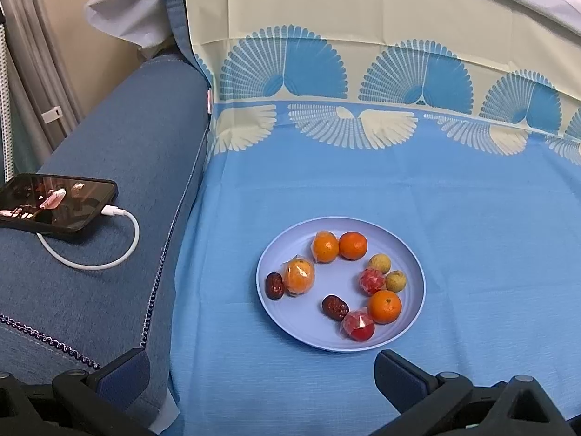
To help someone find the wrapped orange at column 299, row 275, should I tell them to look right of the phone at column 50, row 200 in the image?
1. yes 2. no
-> 1. yes
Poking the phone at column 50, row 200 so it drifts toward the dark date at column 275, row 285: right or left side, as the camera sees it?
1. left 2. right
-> 1. left
